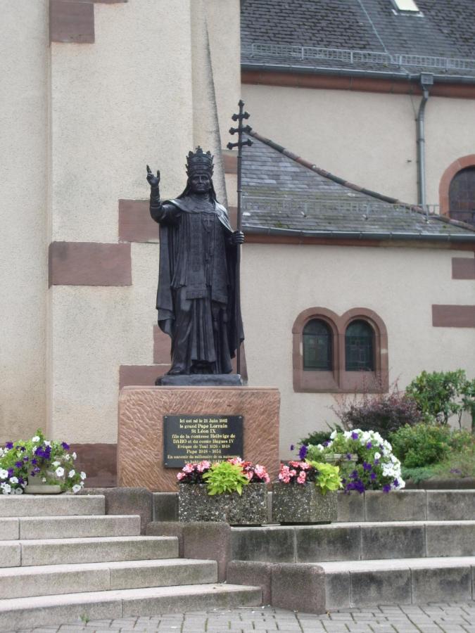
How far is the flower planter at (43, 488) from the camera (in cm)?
1154.7
